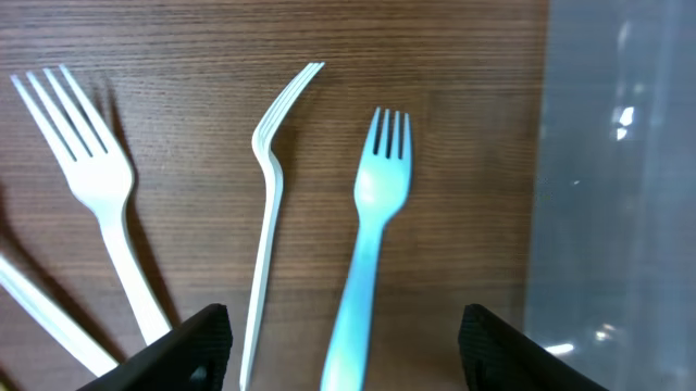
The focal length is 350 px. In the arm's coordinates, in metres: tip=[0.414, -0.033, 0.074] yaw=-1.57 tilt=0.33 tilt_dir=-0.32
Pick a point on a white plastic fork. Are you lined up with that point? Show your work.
White plastic fork: pixel (90, 156)
Where the gripper would land: (328, 239)
Offset right in the picture ~ -0.107 m
Offset up in the picture ~ 0.041 m
Picture right, in the arm's axes = (cos(yaw), sin(yaw)) = (cos(-1.57), sin(-1.57)) = (0.001, -1.000)
Picture up, in the arm's axes = (-sin(yaw), cos(yaw)) = (1.000, 0.001)
Move = offset right * picture right + offset up * picture up = -0.107 * (0.001, -1.000) + 0.041 * (1.000, 0.001) = (0.041, 0.107) m
New position = tip + move = (0.414, -0.033) + (0.041, 0.107) = (0.455, 0.074) m
Length of the move = sqrt(0.041**2 + 0.107**2) = 0.115 m
Lined up (within 0.02 m)? 0.115 >= 0.02, so no
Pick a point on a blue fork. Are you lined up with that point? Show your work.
Blue fork: pixel (383, 179)
Where the gripper would land: (328, 239)
Offset right in the picture ~ 0.025 m
Offset up in the picture ~ 0.032 m
Picture right, in the arm's axes = (cos(yaw), sin(yaw)) = (cos(-1.57), sin(-1.57)) = (0.001, -1.000)
Picture up, in the arm's axes = (-sin(yaw), cos(yaw)) = (1.000, 0.001)
Move = offset right * picture right + offset up * picture up = 0.025 * (0.001, -1.000) + 0.032 * (1.000, 0.001) = (0.032, -0.025) m
New position = tip + move = (0.414, -0.033) + (0.032, -0.025) = (0.446, -0.058) m
Length of the move = sqrt(0.032**2 + (-0.025)**2) = 0.041 m
Lined up (within 0.02 m)? 0.041 >= 0.02, so no
